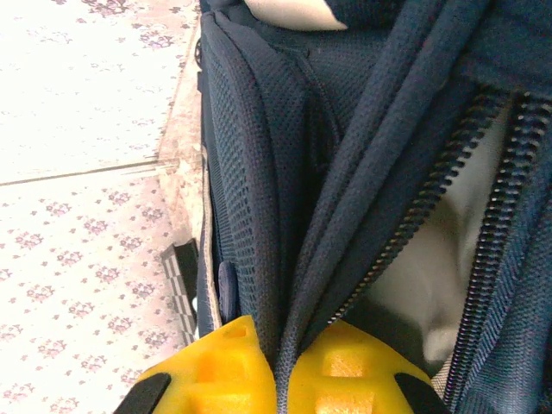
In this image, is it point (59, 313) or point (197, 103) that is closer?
point (197, 103)

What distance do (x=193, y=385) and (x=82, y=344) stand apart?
803mm

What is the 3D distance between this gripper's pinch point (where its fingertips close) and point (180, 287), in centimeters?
61.2

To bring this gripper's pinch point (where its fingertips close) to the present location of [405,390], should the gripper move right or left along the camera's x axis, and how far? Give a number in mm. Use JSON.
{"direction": "right", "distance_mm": 21}

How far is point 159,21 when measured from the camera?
0.45 meters

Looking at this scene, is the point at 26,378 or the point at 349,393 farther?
the point at 26,378

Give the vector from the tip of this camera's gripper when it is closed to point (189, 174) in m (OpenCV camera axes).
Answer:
(-0.156, -0.092, 0.497)

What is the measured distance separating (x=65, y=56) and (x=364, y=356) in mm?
543

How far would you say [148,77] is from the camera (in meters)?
0.55

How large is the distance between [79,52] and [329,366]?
0.53 meters

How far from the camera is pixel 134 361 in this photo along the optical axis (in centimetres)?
73.9

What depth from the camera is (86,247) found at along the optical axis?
2.496 ft

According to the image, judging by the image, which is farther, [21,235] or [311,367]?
[21,235]

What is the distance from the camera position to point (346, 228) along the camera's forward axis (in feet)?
0.21

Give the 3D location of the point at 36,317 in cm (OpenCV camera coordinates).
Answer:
(-49.6, 22.9, 68.6)

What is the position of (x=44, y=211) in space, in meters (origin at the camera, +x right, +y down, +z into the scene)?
(-0.521, 0.011, 0.744)

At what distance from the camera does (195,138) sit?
521 mm

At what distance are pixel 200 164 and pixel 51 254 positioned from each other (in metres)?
0.46

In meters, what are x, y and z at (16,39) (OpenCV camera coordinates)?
(-0.315, -0.202, 0.403)

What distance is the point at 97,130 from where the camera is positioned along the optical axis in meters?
0.65

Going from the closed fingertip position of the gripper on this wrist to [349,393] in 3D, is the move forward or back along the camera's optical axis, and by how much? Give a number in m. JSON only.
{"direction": "back", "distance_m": 0.035}

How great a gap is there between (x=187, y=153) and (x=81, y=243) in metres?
0.39

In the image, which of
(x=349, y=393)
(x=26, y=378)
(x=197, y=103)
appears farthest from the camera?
(x=26, y=378)

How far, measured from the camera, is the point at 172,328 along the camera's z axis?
0.79 metres

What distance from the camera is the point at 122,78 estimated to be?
0.53 metres

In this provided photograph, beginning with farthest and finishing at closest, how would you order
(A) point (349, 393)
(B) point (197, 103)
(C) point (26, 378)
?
(C) point (26, 378) > (B) point (197, 103) > (A) point (349, 393)

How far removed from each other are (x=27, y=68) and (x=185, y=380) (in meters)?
0.55
